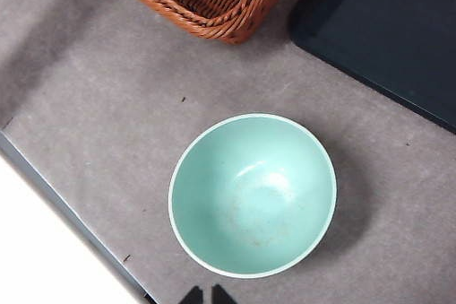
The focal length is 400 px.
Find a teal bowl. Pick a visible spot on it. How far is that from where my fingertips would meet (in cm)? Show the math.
Where the fingertips would meet: pixel (208, 299), depth: about 12.3 cm
Teal bowl: pixel (253, 190), depth: about 33.7 cm
Forward = object depth - fingertip depth = 33.7 - 12.3 = 21.4 cm
Right of the fingertips: about 3.9 cm
Down from the fingertips: about -4.0 cm
Straight-line distance = sqrt(forward^2 + right^2 + down^2) = sqrt(21.4^2 + 3.9^2 + (-4.0)^2) = 22.1 cm
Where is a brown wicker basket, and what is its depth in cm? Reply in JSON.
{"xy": [227, 15], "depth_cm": 31.4}
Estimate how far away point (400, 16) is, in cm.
33.2
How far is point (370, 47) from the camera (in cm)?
33.3
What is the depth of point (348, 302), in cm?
29.5
